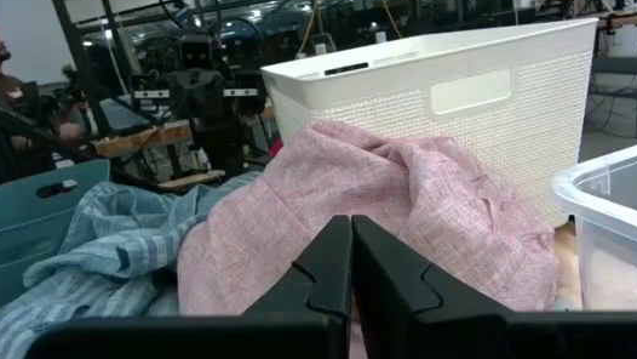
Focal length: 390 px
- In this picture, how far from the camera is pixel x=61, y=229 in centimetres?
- ~43.7 centimetres
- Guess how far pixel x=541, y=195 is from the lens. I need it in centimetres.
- ~41.2 centimetres
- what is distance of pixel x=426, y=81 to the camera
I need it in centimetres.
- ~32.6 centimetres
